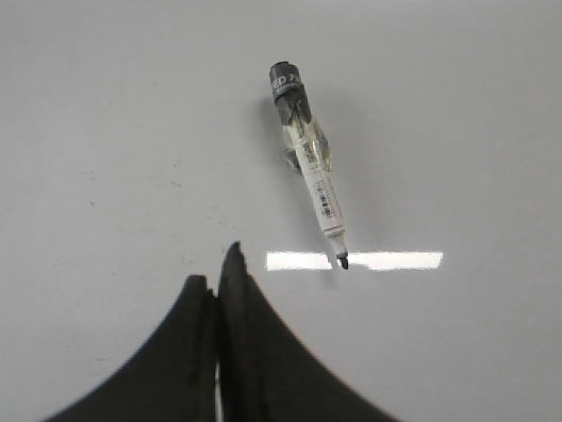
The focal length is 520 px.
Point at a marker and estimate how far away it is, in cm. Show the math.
Pixel: (304, 142)
Edge pixels: (278, 63), (346, 269)
Size in pixels = √((346 - 278)² + (269 - 63)²) = 217 px
Actual size ≈ 13.6 cm
Distance from the camera = focal length · actual size / size in pixels = 520 · 13.6 / 217 = 32.6 cm
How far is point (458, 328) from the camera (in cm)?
32.3
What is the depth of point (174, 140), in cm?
35.5
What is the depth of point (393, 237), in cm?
33.6
